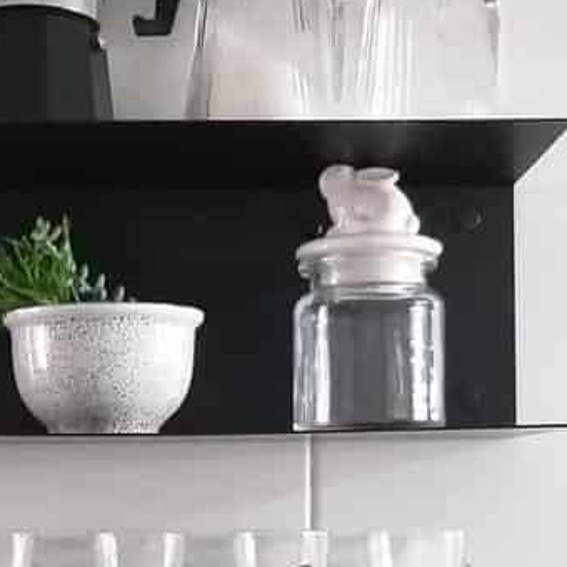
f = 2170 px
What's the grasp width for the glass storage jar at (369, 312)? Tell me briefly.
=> The glass storage jar at (369, 312): about 0.10 meters.
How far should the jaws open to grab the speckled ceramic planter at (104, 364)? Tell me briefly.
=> Just about 0.12 meters.
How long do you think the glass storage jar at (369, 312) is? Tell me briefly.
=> It's 0.17 meters long.
